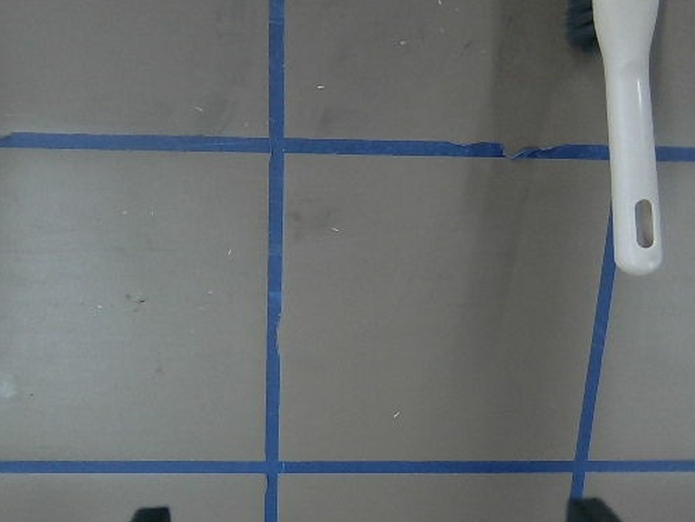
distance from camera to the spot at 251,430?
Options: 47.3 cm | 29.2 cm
47.3 cm
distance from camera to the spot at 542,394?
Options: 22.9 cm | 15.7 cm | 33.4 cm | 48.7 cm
48.7 cm
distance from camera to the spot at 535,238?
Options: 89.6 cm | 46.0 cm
46.0 cm
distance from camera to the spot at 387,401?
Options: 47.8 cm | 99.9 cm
47.8 cm
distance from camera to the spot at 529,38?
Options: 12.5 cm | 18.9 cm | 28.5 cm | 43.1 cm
43.1 cm
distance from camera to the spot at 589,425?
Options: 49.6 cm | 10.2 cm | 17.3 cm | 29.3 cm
49.6 cm
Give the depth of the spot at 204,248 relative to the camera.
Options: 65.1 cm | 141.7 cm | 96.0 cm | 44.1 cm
44.1 cm
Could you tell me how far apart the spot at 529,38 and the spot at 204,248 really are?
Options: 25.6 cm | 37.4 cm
25.6 cm
